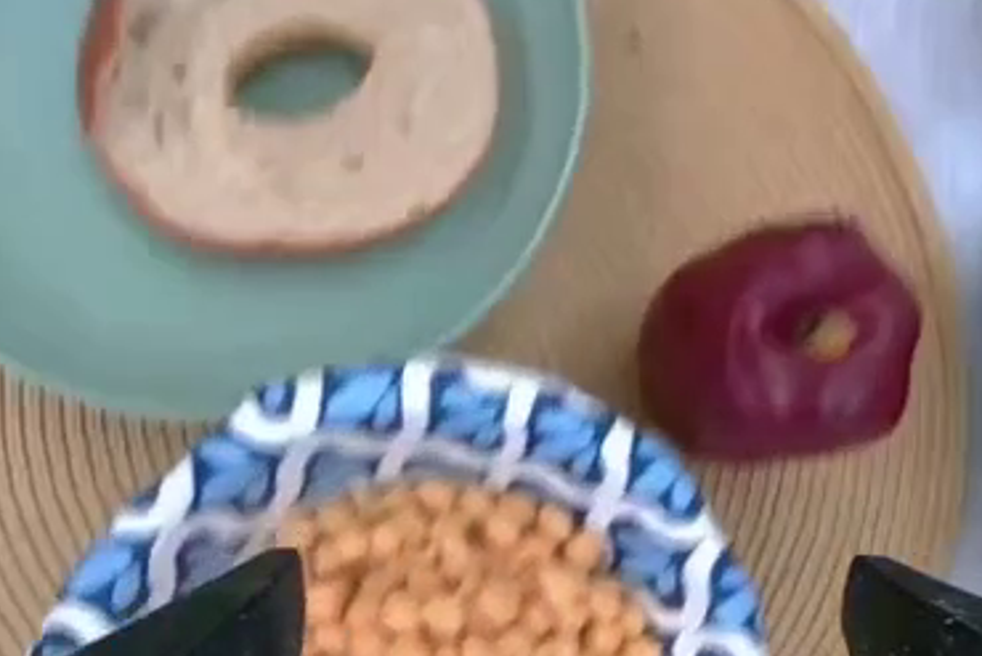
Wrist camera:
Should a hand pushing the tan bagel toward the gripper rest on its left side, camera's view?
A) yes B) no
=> A
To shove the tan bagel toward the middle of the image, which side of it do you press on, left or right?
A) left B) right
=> A
